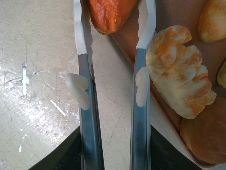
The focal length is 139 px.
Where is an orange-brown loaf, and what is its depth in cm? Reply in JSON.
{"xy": [109, 12], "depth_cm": 11.2}
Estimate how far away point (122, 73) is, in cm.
18.4
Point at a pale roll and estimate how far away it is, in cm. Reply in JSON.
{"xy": [176, 70], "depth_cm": 14.7}
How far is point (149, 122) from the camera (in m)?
0.08
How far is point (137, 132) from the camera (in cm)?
7.7
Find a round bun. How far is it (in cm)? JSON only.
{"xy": [206, 131], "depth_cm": 17.3}
